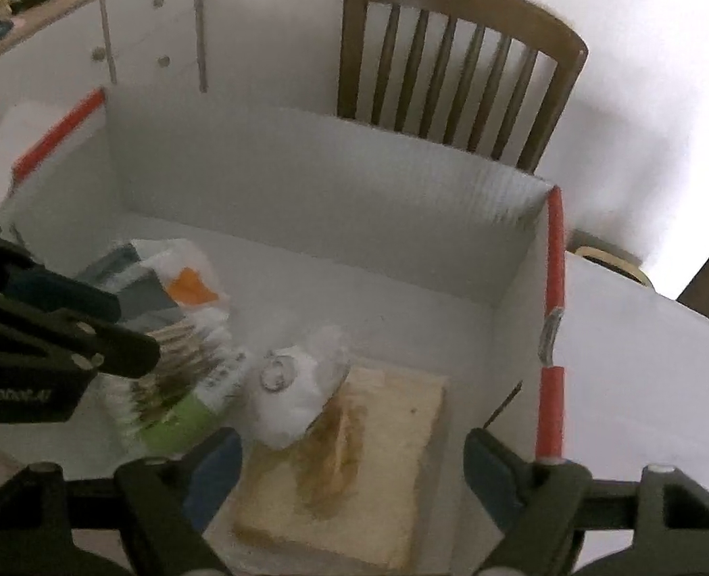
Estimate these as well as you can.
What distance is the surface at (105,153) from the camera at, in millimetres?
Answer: 293
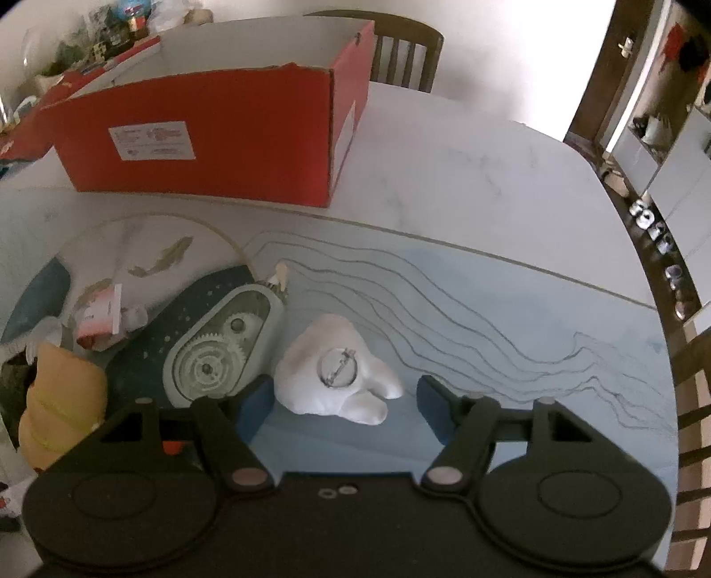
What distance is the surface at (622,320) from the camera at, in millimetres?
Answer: 200
